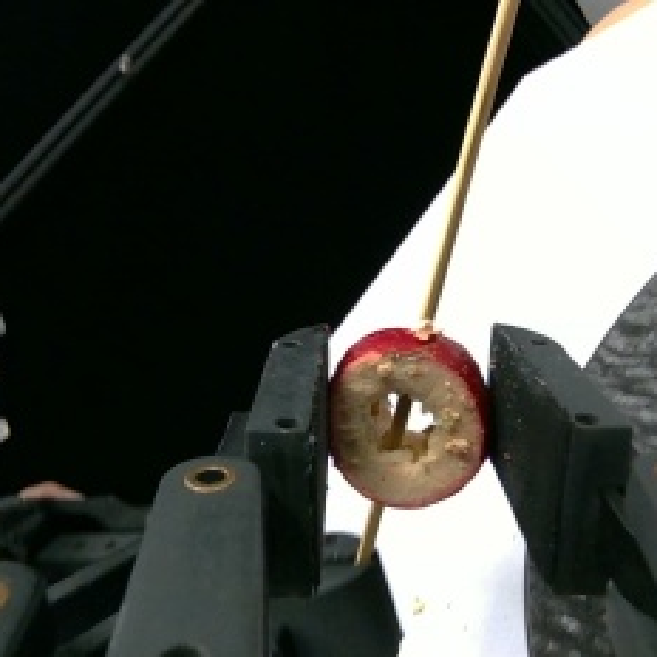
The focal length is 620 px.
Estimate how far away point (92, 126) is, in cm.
112.8
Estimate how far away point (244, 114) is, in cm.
125.3
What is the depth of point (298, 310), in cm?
133.0
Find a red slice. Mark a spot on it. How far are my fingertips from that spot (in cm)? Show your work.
Where the fingertips would meet: at (407, 375), depth: about 11.2 cm
Red slice: at (397, 363), depth: about 8.8 cm
Forward = object depth - fingertip depth = 8.8 - 11.2 = -2.4 cm
Right of the fingertips: about -0.3 cm
Down from the fingertips: about -0.3 cm
Straight-line distance = sqrt(forward^2 + right^2 + down^2) = sqrt((-2.4)^2 + (-0.3)^2 + (-0.3)^2) = 2.4 cm
